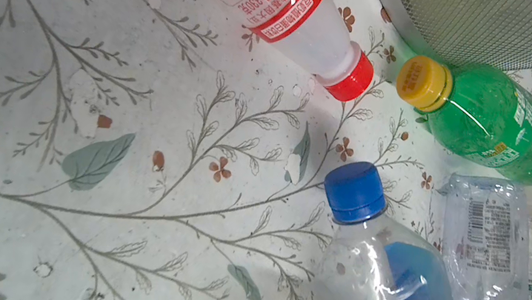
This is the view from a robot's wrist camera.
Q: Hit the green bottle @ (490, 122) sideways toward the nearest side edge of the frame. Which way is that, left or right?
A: right
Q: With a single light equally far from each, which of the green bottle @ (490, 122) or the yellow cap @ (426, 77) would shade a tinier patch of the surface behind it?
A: the yellow cap
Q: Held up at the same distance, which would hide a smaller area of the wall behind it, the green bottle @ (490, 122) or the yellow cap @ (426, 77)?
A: the yellow cap
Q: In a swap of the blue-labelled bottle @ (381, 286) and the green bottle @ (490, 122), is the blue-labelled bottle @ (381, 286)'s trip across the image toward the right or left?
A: right
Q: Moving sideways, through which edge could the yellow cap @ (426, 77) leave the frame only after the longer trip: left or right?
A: left
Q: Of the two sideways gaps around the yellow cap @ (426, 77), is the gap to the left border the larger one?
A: yes
